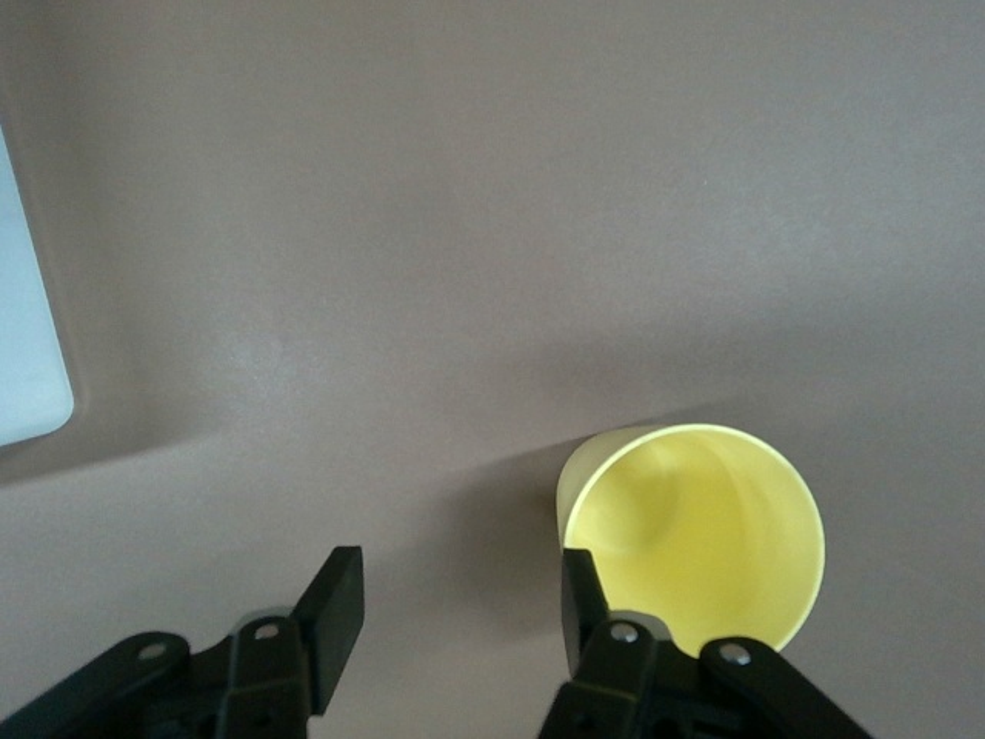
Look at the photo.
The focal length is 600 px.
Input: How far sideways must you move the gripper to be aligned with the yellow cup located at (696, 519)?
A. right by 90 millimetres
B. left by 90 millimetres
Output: A.
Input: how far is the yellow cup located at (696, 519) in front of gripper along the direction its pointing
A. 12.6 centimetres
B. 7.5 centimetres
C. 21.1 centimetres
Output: B.
